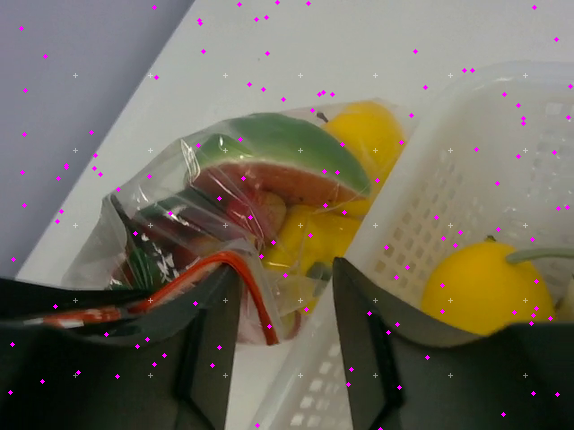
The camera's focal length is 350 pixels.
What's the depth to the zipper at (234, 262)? 13.5 centimetres
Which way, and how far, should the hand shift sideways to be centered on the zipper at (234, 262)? Left 2.0 centimetres
